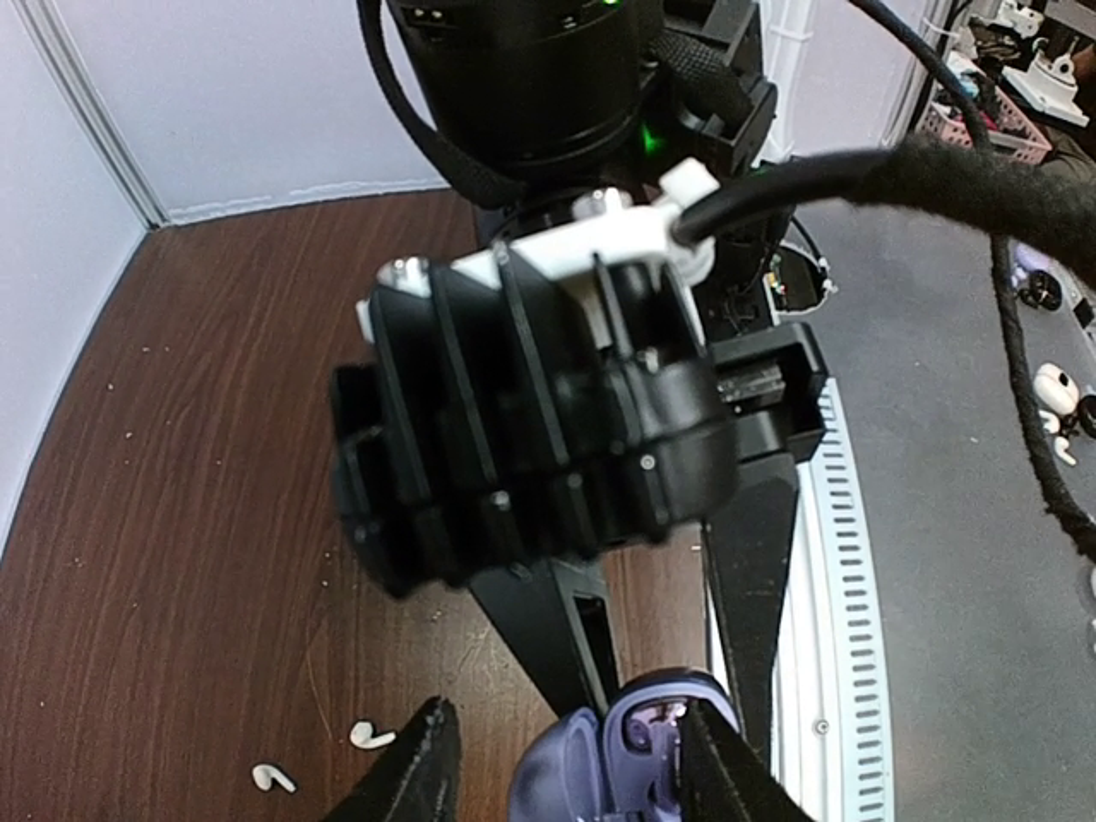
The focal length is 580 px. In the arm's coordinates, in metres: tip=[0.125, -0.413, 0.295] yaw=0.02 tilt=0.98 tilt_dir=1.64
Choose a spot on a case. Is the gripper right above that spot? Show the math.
Case: pixel (552, 774)
Going straight down, the gripper lands at: (569, 727)
Gap right in the image ≈ -0.003 m
Gap up in the image ≈ -0.009 m
Image right, in the arm's axes = (cos(yaw), sin(yaw)) = (cos(0.02), sin(0.02)) = (1.000, 0.020)
Image up, in the arm's axes = (-sin(yaw), cos(yaw)) = (-0.020, 1.000)
Move = gap right · image right + gap up · image up = -0.003 · (1.000, 0.020) + (-0.009) · (-0.020, 1.000) = (-0.003, -0.009) m
New position = tip + move = (0.125, -0.413) + (-0.003, -0.009) = (0.122, -0.422) m
Distance to move = √((-0.003)² + (-0.009)²) = 0.009 m
Lined up (within 0.02 m)? 0.009 < 0.02, so yes
